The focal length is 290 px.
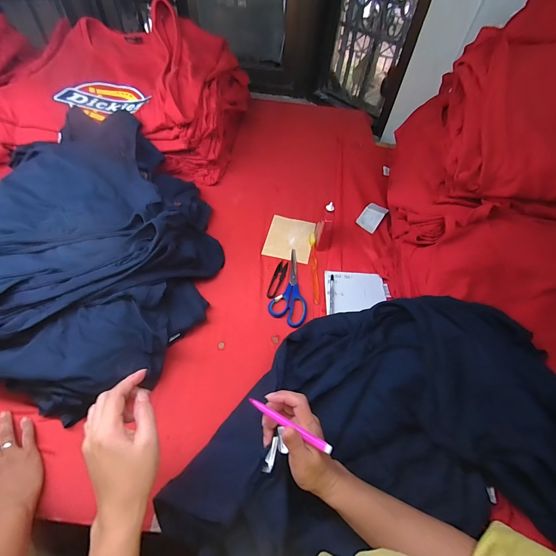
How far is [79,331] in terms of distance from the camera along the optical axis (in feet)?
1.457

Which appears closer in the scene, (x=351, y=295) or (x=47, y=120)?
(x=351, y=295)

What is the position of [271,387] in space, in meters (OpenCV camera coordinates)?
(-0.011, 0.171, 0.450)

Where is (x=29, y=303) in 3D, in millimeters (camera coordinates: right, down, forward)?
(-380, 39, 438)

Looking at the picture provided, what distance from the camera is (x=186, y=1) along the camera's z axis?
1.076 m

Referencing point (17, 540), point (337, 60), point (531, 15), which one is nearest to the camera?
point (17, 540)

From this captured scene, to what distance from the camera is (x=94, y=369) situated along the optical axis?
1.372 feet

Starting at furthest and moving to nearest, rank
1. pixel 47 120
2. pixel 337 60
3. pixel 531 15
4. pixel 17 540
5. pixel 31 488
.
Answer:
pixel 337 60
pixel 47 120
pixel 531 15
pixel 31 488
pixel 17 540

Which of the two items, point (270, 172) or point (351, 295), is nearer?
point (351, 295)

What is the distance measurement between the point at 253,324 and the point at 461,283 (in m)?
0.391

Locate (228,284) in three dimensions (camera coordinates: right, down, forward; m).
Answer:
(-0.104, 0.015, 0.598)

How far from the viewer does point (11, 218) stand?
20.20 inches

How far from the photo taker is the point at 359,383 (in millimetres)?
462

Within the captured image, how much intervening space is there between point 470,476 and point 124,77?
1.109 m

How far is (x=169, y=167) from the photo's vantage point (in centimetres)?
72.9

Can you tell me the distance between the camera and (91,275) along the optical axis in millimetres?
460

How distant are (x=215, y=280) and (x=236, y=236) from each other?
130 mm

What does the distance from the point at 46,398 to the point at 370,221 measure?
0.721 metres

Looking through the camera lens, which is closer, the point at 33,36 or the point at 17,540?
the point at 17,540

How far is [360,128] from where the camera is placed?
0.964 metres

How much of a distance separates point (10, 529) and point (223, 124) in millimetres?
809

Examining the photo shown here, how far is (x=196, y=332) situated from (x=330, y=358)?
25.2 centimetres

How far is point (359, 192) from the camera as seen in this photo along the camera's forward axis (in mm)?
777
